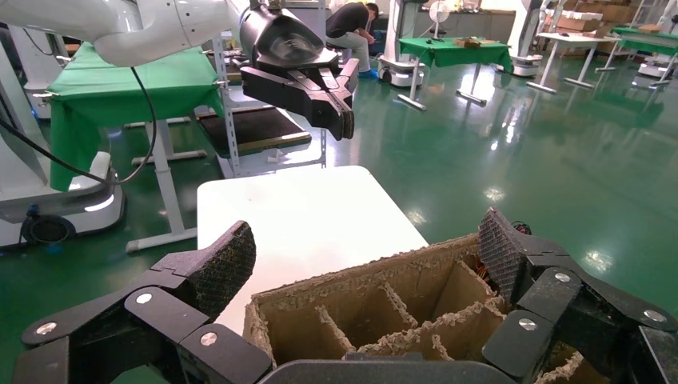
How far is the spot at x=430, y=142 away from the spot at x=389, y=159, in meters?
0.499 m
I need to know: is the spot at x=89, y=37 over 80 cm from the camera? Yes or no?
no
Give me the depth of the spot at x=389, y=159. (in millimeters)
2655 mm
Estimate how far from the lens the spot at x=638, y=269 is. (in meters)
1.732 m
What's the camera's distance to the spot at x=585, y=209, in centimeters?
216.6 cm
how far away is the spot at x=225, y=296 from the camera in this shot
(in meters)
0.121 m
